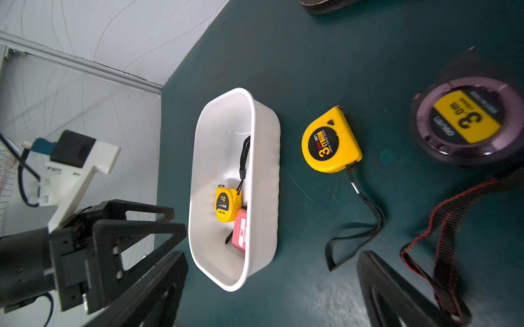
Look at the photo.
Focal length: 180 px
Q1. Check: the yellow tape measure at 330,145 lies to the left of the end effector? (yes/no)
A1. No

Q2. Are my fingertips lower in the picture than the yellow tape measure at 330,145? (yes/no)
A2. Yes

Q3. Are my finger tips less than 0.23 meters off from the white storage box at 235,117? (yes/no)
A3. No

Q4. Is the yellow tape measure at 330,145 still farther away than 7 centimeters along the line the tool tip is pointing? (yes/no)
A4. Yes

